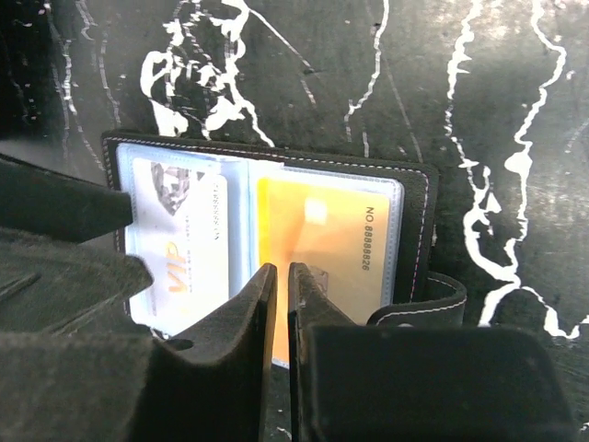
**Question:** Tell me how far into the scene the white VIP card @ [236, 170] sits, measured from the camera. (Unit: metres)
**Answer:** Approximately 0.162 m.

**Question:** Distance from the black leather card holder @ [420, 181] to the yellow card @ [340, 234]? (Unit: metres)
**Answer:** Approximately 0.035 m.

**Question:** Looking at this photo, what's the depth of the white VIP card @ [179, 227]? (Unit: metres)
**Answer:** Approximately 0.183 m.

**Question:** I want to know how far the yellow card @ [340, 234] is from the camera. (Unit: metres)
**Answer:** Approximately 0.151 m.

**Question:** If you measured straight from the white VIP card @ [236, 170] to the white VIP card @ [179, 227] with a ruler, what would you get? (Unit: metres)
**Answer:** Approximately 0.043 m.

